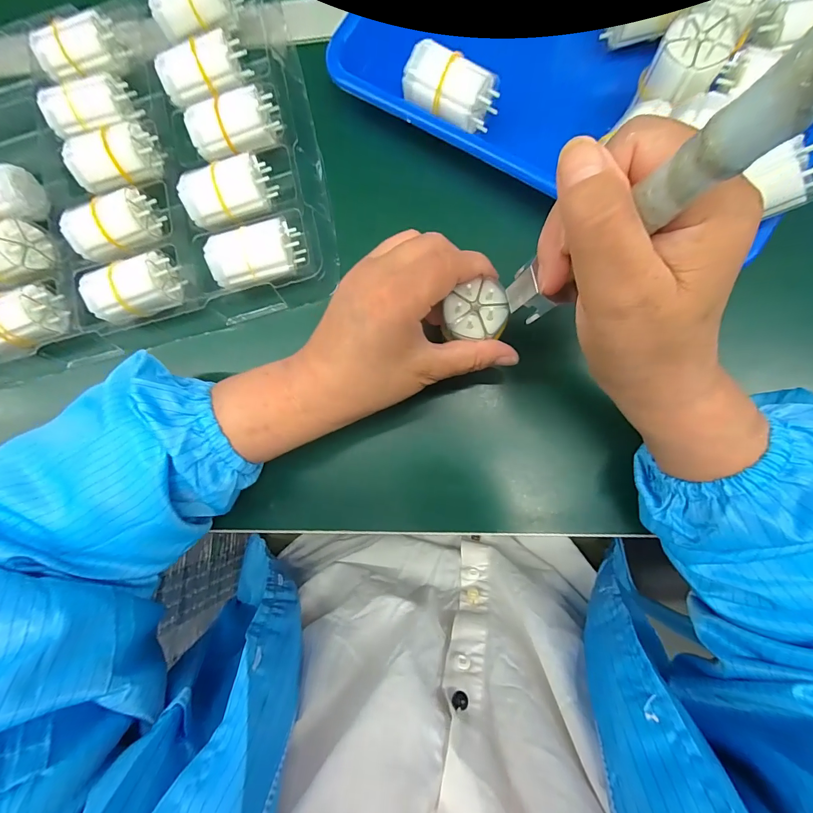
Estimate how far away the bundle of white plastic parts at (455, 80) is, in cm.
26.0
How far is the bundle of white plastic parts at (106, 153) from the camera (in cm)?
29.0
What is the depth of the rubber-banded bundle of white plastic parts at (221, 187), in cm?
27.8
